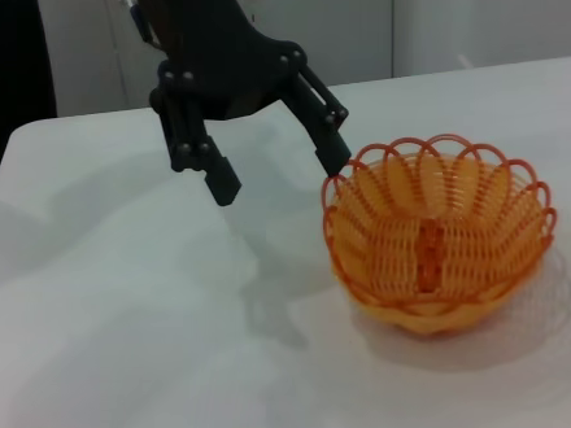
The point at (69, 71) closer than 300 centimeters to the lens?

Yes.

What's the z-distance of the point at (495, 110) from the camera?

72.3 centimeters.

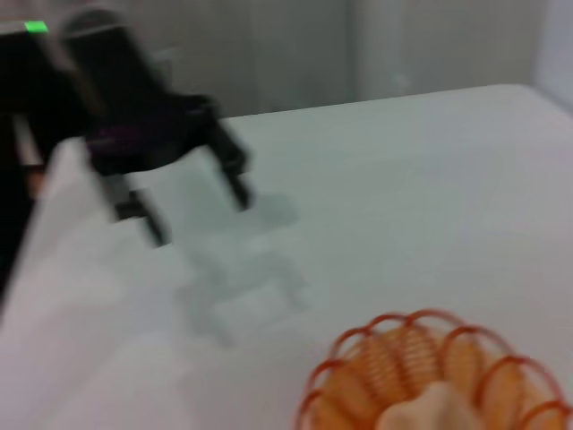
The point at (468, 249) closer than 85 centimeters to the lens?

Yes.

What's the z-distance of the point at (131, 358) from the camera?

37.7 centimeters.

